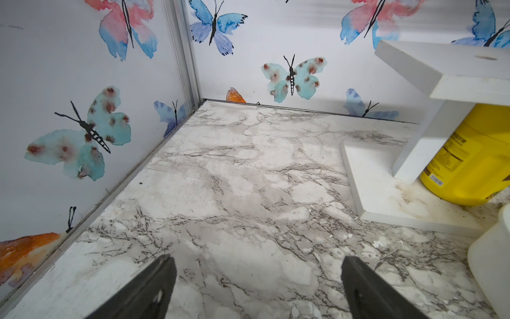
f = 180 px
fingertips → the yellow can = 263 mm
